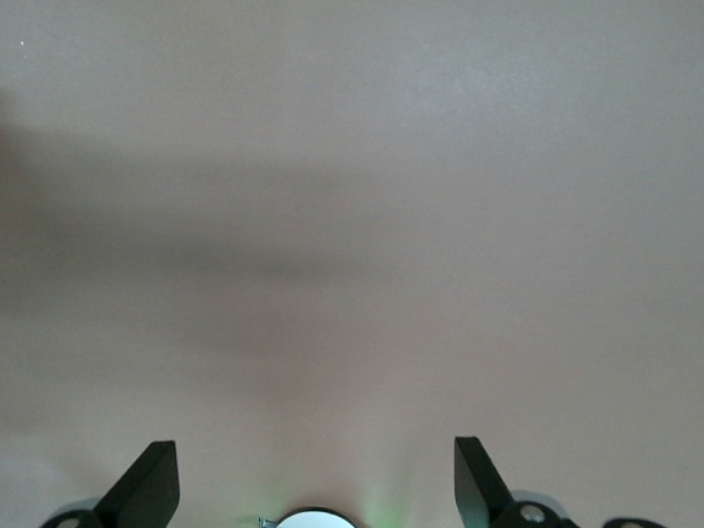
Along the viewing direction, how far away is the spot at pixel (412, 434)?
26.1 inches
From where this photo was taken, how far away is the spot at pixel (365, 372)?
25.1 inches
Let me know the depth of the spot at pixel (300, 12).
20.2 inches
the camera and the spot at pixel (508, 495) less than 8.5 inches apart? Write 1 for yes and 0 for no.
1
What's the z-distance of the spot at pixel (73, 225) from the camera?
23.6 inches
